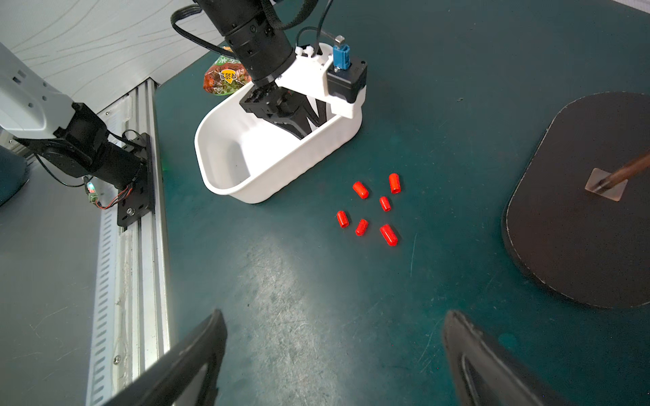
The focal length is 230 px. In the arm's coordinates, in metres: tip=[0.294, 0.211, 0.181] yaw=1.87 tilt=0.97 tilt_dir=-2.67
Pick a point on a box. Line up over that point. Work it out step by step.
Box: pixel (246, 165)
Spot straight below the gripper: (371, 328)
Error right in the picture ≈ -0.194 m
Error up in the picture ≈ 0.232 m
Picture right, in the arm's axes = (cos(yaw), sin(yaw)) = (cos(1.87), sin(1.87)) = (-0.295, 0.956)
Picture up, in the arm's axes = (-sin(yaw), cos(yaw)) = (-0.956, -0.295)
Move = error right × picture right + error up × picture up = -0.194 × (-0.295, 0.956) + 0.232 × (-0.956, -0.295) = (-0.165, -0.254) m
Target = tip + move = (0.294, 0.211) + (-0.165, -0.254) = (0.129, -0.043) m
Length of the move = √((-0.165)² + (-0.254)²) = 0.303 m
Lined up before moving (within 0.02 m)? 0.303 ≥ 0.02, so no
